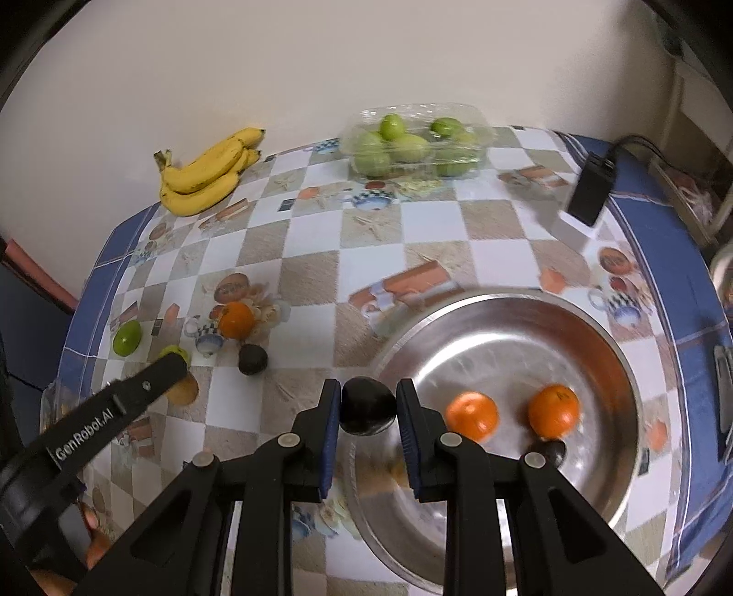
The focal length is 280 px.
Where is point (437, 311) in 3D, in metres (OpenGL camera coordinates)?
(0.053, 0.003, -0.203)

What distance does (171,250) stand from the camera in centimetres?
37.2

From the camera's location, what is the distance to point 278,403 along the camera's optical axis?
0.759 feet

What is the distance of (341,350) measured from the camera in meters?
0.241

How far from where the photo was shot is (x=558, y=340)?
0.194 metres

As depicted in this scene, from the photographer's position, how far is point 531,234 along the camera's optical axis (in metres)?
0.254

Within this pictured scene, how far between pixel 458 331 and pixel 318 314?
129 mm

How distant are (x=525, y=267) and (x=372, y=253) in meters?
0.155

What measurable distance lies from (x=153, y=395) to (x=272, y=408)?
0.126m

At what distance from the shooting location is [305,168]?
1.249 feet

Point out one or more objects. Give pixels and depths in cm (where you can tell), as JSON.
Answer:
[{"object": "white block", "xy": [577, 230], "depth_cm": 21.6}, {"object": "steel bowl", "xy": [609, 349]}, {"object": "dark round fruit", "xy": [366, 410], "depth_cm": 11.5}, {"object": "small dark fruit", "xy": [549, 452]}]

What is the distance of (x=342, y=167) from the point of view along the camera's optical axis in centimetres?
36.3

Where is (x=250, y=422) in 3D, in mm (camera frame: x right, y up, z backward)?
(-105, -97, -228)

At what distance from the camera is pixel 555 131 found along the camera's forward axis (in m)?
0.325

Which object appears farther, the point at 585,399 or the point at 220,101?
the point at 220,101

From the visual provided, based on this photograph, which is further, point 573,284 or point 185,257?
point 185,257

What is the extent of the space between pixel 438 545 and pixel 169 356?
0.744 feet
